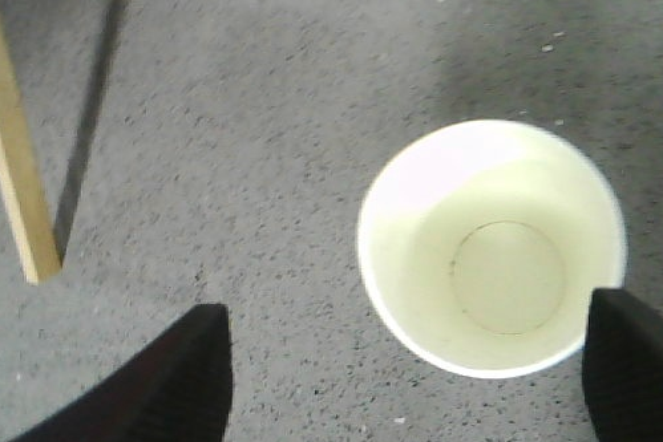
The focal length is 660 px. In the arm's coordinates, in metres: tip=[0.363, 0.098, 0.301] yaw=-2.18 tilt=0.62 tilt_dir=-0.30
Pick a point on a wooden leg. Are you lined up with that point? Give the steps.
Wooden leg: at (24, 162)
Spot straight below the gripper: (488, 323)
Gap right in the image ≈ -0.238 m
Gap up in the image ≈ 0.081 m
Image right, in the arm's axes = (cos(yaw), sin(yaw)) = (cos(-2.18), sin(-2.18)) = (-0.572, -0.820)
Image up, in the arm's axes = (-sin(yaw), cos(yaw)) = (0.820, -0.572)
Move = gap right × image right + gap up × image up = -0.238 × (-0.572, -0.820) + 0.081 × (0.820, -0.572) = (0.203, 0.149) m
Target = tip + move = (0.363, 0.098) + (0.203, 0.149) = (0.566, 0.247) m
Distance to move = √(0.203² + 0.149²) = 0.252 m
Lined up (within 0.02 m)? 0.252 ≥ 0.02, so no
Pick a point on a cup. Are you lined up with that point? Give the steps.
Cup: at (493, 248)
Spot straight below the gripper: (488, 323)
Gap right in the image ≈ 0.003 m
Gap up in the image ≈ 0.038 m
Image right, in the arm's axes = (cos(yaw), sin(yaw)) = (cos(-2.18), sin(-2.18)) = (-0.572, -0.820)
Image up, in the arm's axes = (-sin(yaw), cos(yaw)) = (0.820, -0.572)
Move = gap right × image right + gap up × image up = 0.003 × (-0.572, -0.820) + 0.038 × (0.820, -0.572) = (0.029, -0.024) m
Target = tip + move = (0.363, 0.098) + (0.029, -0.024) = (0.392, 0.074) m
Distance to move = √(0.029² + (-0.024)²) = 0.038 m
Lined up (within 0.02 m)? 0.038 ≥ 0.02, so no
